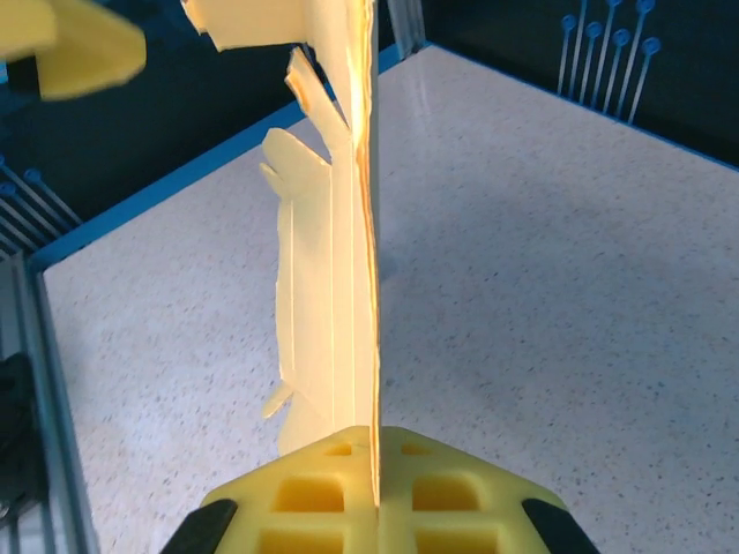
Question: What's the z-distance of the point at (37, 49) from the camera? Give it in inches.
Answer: About 8.9 in.

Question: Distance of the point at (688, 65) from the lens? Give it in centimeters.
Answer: About 47.1 cm.

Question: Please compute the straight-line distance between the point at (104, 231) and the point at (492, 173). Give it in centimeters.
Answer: About 56.0 cm.

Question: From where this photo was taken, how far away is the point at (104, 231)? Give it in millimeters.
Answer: About 668 mm.

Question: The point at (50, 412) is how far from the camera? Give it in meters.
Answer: About 0.472 m.

